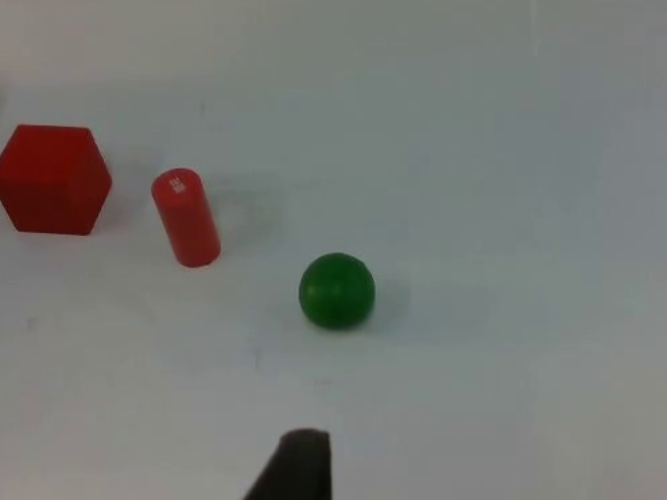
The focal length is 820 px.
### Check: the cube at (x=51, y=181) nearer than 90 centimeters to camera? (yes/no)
Yes.

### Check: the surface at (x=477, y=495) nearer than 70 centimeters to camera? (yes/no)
Yes.

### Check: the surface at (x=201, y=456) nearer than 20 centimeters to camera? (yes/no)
No.

